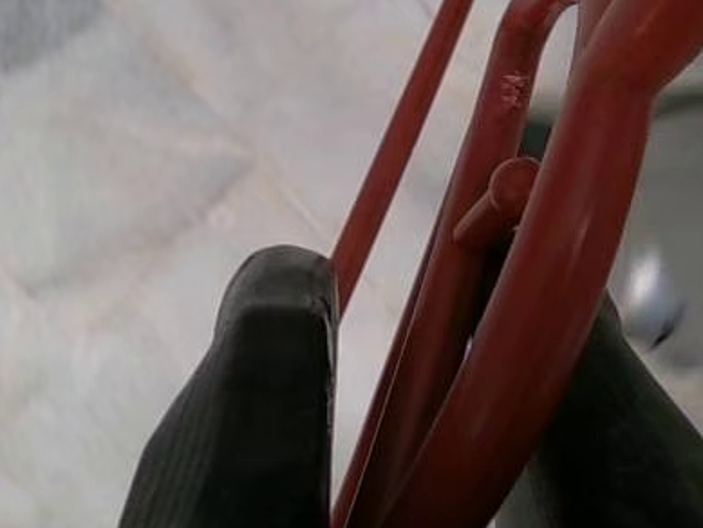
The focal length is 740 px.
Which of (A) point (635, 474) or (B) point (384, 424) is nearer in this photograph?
(A) point (635, 474)

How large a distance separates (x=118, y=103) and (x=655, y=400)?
0.624 m

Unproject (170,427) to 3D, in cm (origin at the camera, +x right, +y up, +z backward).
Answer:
(-1.6, -1.4, -6.5)

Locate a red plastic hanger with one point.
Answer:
(537, 174)

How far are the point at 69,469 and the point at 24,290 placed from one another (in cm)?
18.4

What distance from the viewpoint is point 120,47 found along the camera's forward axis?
0.612m

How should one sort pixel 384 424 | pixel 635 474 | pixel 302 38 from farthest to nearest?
pixel 302 38, pixel 384 424, pixel 635 474

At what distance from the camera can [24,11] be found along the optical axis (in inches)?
24.01

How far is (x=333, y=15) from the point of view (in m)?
0.590

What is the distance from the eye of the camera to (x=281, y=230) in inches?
25.21

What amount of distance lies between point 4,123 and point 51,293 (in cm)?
15.8

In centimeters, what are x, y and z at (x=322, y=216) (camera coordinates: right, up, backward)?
(-2.5, 4.2, -63.4)

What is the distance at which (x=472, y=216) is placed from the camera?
8.2 cm

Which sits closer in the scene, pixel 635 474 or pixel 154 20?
pixel 635 474

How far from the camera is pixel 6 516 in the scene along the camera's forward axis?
749mm

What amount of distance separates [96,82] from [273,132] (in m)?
0.159

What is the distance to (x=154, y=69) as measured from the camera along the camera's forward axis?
61.4 cm

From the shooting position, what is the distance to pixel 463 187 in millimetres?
94
